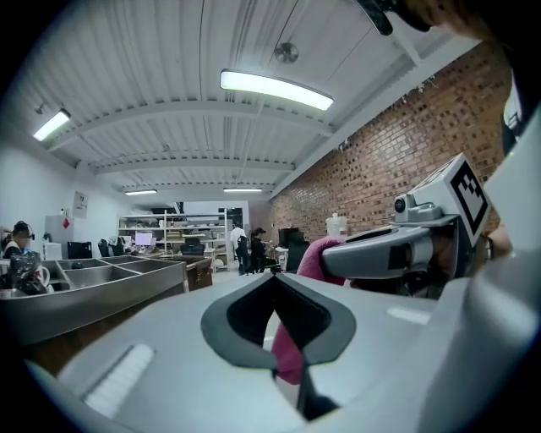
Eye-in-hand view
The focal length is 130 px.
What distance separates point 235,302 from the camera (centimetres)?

Roughly 6.4 centimetres

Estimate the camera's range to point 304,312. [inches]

Roughly 2.7 inches

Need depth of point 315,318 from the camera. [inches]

Roughly 2.3 inches

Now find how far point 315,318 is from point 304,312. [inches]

Roughly 0.4 inches

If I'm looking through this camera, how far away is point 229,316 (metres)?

Roughly 0.054 metres

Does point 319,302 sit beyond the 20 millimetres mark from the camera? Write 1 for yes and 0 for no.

1

